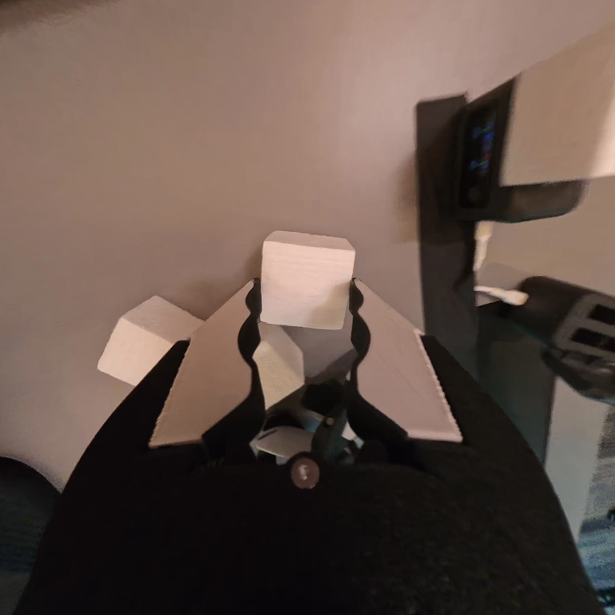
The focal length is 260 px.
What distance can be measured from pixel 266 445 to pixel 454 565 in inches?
9.41

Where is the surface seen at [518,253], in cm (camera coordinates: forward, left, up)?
(22.1, -18.1, 4.6)

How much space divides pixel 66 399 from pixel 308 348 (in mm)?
245

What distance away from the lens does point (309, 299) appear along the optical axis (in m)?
0.147

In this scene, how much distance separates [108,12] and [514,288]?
1.159 ft

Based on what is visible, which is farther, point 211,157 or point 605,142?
point 211,157

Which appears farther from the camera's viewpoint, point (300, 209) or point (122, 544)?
point (300, 209)

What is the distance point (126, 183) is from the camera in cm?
18.8

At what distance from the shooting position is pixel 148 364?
189 mm

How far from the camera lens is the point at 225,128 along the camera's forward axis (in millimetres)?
178

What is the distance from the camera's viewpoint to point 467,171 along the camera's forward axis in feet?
0.580

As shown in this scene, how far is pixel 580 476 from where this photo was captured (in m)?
0.333

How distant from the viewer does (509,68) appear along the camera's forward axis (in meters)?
0.172

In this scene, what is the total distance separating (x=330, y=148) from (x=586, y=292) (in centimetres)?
21.1

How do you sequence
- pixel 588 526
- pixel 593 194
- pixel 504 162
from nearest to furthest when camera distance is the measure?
pixel 504 162 → pixel 593 194 → pixel 588 526

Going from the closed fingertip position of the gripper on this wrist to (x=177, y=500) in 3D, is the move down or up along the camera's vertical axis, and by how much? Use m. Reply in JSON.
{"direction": "down", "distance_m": 0.049}

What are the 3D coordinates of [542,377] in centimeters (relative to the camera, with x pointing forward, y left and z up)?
(27.1, -24.7, -7.3)

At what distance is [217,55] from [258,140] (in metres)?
0.051

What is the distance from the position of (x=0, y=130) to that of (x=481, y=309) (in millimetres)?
392

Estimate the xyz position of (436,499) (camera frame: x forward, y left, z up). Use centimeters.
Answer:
(4.8, -2.4, -3.6)

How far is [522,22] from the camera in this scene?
16.4cm

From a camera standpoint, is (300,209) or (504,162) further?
(300,209)

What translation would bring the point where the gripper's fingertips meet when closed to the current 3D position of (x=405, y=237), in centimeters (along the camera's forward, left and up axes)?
(5.9, -8.1, 4.3)

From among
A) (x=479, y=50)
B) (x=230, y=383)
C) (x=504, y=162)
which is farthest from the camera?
(x=479, y=50)

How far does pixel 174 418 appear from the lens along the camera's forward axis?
0.065 metres

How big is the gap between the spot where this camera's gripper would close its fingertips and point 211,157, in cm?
12.0

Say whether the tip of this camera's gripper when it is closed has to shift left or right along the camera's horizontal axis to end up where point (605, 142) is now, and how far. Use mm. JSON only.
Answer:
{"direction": "right", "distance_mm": 114}
